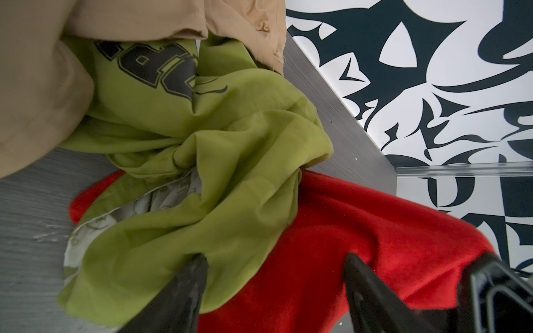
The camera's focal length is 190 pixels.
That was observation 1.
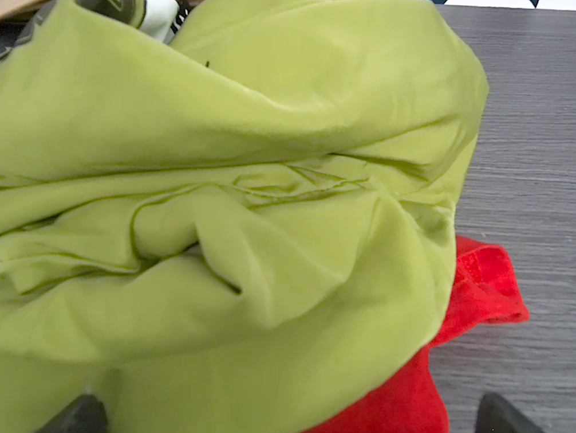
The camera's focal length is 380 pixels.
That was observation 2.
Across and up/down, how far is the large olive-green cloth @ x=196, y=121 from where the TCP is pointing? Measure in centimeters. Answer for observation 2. Move 2.2 centimeters left and 5.8 centimeters up to align with the large olive-green cloth @ x=196, y=121.
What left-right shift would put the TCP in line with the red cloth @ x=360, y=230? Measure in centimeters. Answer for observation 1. 5.0 centimeters right.
